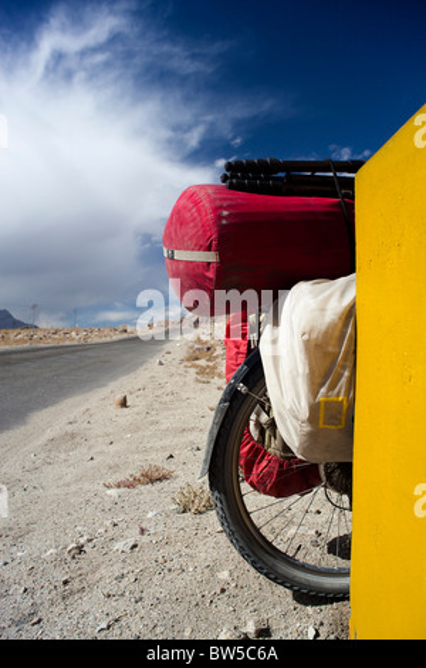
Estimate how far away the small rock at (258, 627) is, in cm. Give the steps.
Edges: (242, 629), (270, 629)
True size ≈ 11.1 cm
Size in pixels = 270 - 242 = 28 px
Focal length ≈ 430 px
Depth = focal length × true size / size in pixels = 430 × 11.1 / 28 = 170.5 cm
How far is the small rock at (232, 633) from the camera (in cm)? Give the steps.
Edges: (217, 638), (247, 637)
True size ≈ 11.8 cm
Size in pixels = √((247 - 217)² + (638 - 637)²) = 30 px
Depth = focal length × true size / size in pixels = 430 × 11.8 / 30 = 169.1 cm
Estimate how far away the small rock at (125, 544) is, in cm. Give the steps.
Edges: (113, 549), (138, 543)
True size ≈ 14.3 cm
Size in pixels = √((138 - 113)² + (549 - 543)²) = 26 px
Depth = focal length × true size / size in pixels = 430 × 14.3 / 26 = 236.5 cm
